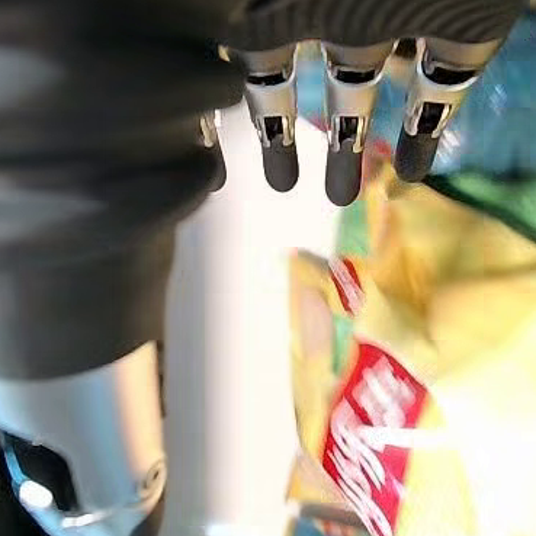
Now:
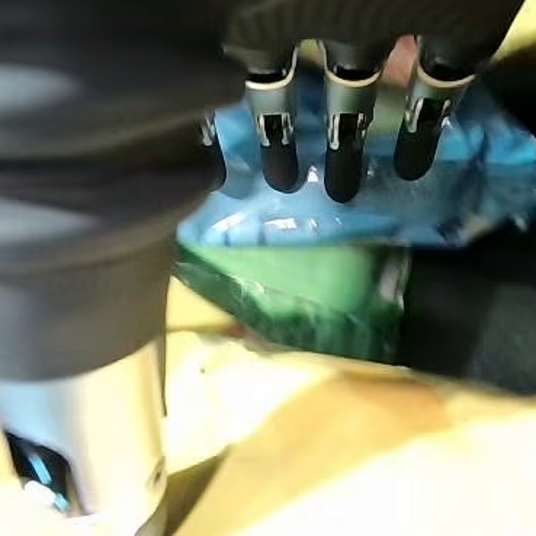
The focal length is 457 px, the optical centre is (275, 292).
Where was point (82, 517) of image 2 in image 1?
on the gripper
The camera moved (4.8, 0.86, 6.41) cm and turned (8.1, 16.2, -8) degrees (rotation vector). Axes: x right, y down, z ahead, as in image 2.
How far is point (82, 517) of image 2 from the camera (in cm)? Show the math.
In image 1: it moves with the camera, so can't triangulate
Depth by eye ≈ 7.2 cm
